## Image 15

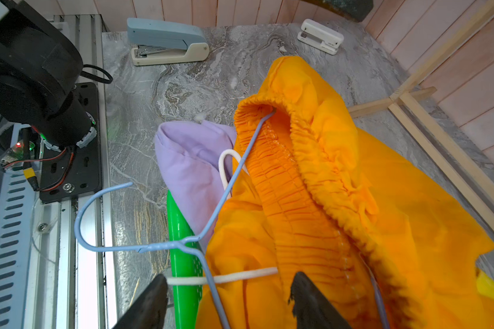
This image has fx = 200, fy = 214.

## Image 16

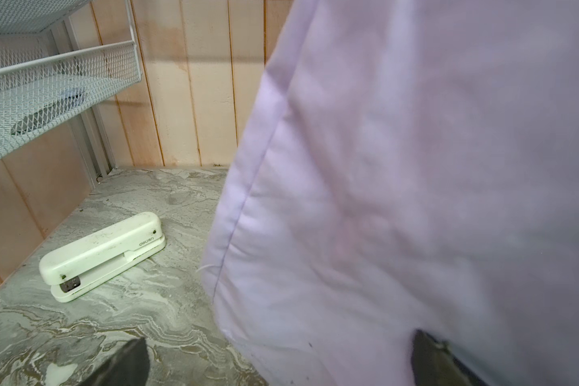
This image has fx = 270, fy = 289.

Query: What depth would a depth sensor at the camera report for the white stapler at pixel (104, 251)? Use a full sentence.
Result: The depth of the white stapler at pixel (104, 251) is 0.258 m.
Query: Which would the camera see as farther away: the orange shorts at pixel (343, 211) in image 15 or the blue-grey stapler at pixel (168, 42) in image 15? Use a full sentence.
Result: Between the orange shorts at pixel (343, 211) in image 15 and the blue-grey stapler at pixel (168, 42) in image 15, the greater distance from the camera belongs to the blue-grey stapler.
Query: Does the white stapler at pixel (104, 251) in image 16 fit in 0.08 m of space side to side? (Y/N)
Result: Y
